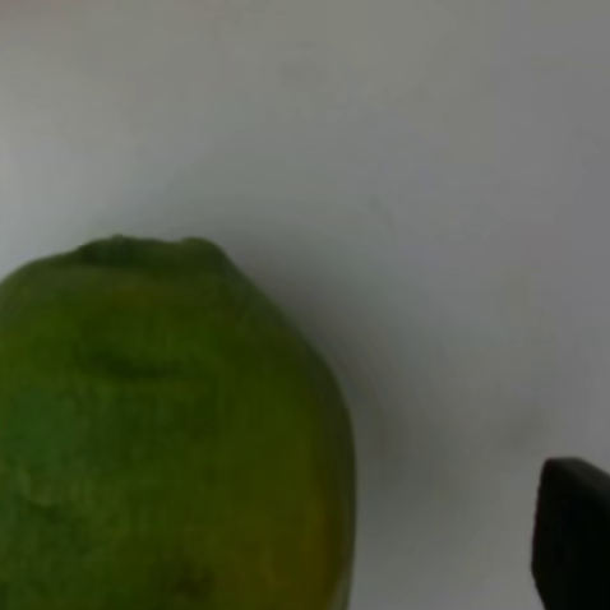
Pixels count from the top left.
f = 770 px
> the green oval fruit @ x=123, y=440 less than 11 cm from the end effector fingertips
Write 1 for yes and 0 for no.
1
